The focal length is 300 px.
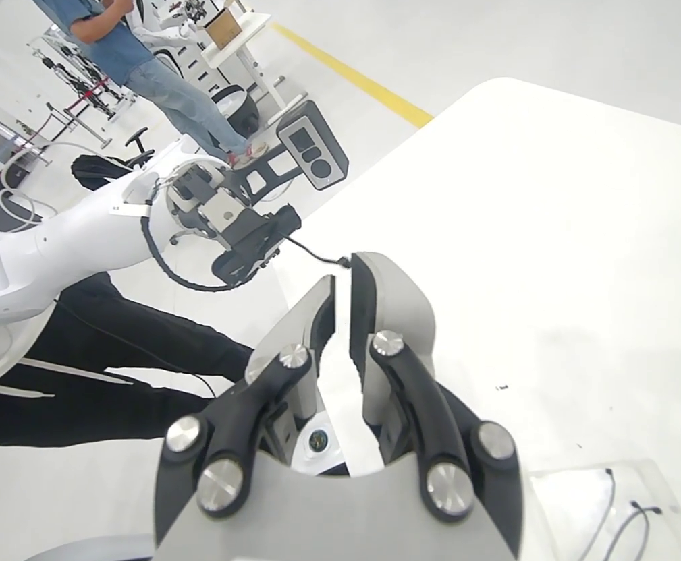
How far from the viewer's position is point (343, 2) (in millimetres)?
3122

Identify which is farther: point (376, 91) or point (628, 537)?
point (376, 91)

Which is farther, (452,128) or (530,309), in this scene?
(452,128)

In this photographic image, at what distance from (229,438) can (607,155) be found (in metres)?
0.555

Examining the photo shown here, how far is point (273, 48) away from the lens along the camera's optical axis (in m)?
3.476

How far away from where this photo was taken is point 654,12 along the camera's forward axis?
1285 mm

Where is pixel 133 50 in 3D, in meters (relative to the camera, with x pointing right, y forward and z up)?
(-1.179, 1.667, 1.314)

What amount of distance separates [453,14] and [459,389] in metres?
2.665

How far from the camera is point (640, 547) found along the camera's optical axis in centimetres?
24.5

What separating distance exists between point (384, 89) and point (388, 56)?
1.383 ft

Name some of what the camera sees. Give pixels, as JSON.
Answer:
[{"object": "clear flat tray", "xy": [628, 479]}, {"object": "strap", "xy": [316, 255]}]

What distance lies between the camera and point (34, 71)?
4.278 metres

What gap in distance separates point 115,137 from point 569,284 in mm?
5670

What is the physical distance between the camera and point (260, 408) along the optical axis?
0.073 meters

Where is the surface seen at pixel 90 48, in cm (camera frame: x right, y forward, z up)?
(-136.9, 159.9, 127.4)

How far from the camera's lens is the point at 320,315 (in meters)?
0.107

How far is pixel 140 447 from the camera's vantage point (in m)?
1.488

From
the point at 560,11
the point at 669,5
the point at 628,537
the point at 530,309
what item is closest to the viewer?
the point at 628,537
